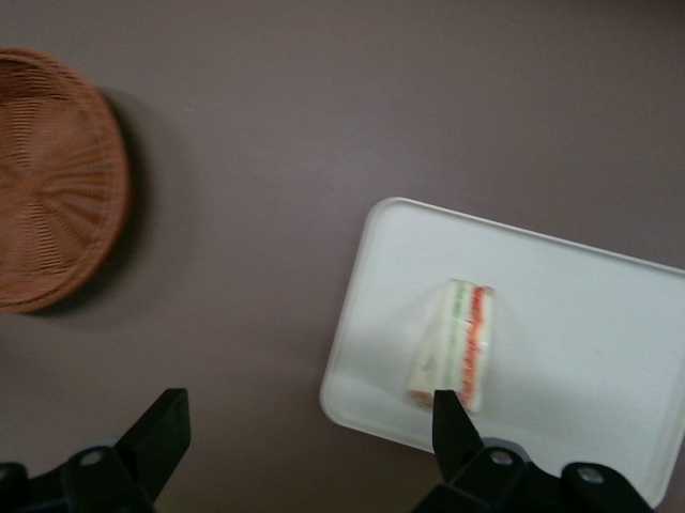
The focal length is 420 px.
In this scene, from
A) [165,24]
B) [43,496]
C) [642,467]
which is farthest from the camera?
[165,24]

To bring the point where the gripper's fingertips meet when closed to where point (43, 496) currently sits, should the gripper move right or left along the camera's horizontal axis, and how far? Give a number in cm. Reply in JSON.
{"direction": "left", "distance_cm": 5.9}

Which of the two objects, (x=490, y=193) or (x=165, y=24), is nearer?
(x=490, y=193)

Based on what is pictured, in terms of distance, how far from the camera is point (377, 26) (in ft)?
1.52

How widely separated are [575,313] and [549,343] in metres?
0.04

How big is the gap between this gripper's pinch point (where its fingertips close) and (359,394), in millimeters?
325

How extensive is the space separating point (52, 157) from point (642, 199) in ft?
2.20

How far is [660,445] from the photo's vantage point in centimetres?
43.9

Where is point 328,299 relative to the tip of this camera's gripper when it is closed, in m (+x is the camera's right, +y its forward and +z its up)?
(-0.008, 0.314, 0.009)

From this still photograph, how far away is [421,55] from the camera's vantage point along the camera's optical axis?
1.506 ft

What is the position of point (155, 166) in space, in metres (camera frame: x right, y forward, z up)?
(-0.226, 0.493, 0.115)

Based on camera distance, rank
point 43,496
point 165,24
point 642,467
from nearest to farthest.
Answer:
point 43,496, point 642,467, point 165,24

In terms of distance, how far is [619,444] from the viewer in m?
0.44

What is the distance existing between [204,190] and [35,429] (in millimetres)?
372

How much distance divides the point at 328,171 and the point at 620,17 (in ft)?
1.14

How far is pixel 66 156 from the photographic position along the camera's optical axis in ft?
1.61

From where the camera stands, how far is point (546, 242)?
44.8 cm

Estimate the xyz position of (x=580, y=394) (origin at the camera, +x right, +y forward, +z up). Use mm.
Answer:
(255, 447, -144)

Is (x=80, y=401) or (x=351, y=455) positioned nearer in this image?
(x=351, y=455)

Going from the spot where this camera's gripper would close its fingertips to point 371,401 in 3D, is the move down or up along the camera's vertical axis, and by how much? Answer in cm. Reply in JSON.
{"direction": "down", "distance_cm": 10.6}

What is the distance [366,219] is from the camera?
470 millimetres

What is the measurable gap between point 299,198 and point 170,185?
156 millimetres

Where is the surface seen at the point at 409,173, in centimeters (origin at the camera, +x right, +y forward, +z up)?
(7.1, 46.4, 9.9)

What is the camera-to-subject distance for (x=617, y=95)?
0.44 meters

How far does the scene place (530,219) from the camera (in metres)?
0.45

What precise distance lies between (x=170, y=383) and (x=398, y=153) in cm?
38.3
